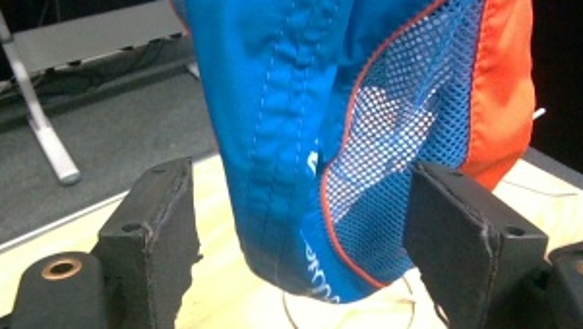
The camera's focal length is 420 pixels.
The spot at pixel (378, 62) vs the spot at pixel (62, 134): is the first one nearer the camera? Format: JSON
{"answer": true}
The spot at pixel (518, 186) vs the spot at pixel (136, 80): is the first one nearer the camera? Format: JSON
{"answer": true}
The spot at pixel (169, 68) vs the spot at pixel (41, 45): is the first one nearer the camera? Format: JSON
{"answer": false}
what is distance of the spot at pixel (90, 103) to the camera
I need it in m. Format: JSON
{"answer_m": 1.8}
